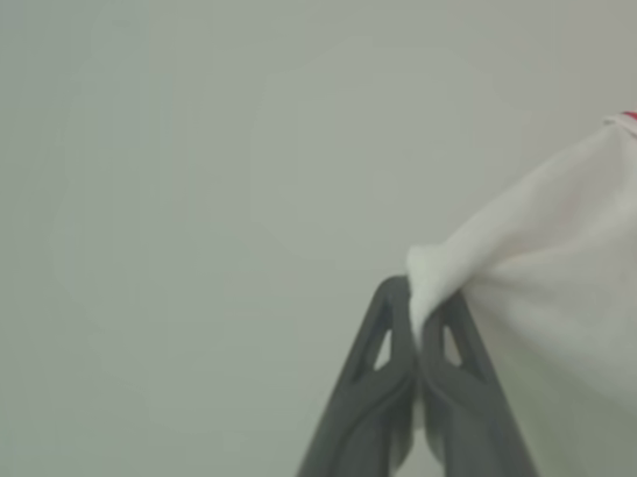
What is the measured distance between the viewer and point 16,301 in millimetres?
291

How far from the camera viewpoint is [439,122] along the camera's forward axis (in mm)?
257

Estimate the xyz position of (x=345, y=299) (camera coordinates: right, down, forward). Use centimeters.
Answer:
(1.3, 2.9, 27.6)

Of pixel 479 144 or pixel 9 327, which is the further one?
pixel 9 327

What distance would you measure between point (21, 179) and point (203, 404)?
12.9cm

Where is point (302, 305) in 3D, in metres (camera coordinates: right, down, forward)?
(-0.007, 0.032, 0.280)

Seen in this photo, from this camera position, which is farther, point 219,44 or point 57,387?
point 57,387

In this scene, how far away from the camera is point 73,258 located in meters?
0.29

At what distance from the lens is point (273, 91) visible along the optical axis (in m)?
0.26

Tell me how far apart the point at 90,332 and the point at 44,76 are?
116mm

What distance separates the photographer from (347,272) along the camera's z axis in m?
0.27

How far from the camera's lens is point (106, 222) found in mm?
281

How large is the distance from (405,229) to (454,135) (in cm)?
4.9

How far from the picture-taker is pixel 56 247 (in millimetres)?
286

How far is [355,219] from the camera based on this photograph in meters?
0.27

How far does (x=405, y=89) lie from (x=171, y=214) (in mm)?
121

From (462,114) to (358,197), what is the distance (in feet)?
0.20

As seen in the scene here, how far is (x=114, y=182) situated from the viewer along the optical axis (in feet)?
0.91

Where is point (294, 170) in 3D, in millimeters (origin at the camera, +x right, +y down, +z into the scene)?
(-10, -31, 268)

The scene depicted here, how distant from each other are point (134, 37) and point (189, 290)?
114 millimetres
